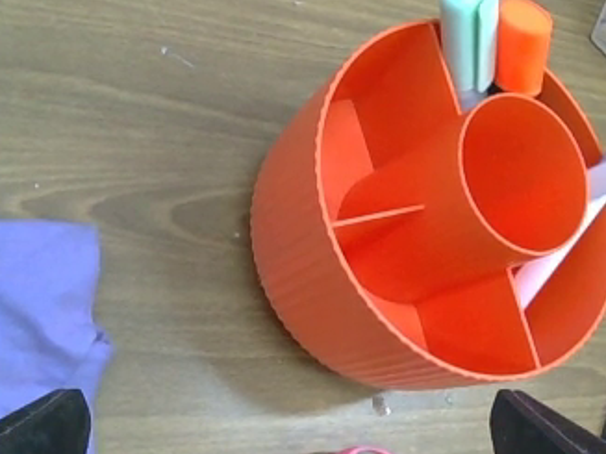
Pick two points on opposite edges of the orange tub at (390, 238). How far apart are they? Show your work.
Physical size ≈ 12.6 cm
Edges: (370, 385), (495, 97)
Size in pixels = √((495 − 370)² + (385 − 97)²) = 314 px
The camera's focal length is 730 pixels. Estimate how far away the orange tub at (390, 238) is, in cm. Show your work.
Distance from the camera = focal length × physical size / size in pixels = 730 × 12.6 / 314 = 29.3 cm
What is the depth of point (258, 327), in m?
0.340
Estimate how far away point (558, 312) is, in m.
0.323
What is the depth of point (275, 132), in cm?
36.1
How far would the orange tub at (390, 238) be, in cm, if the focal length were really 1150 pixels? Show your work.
Distance from the camera = focal length × physical size / size in pixels = 1150 × 12.6 / 314 = 46.1 cm
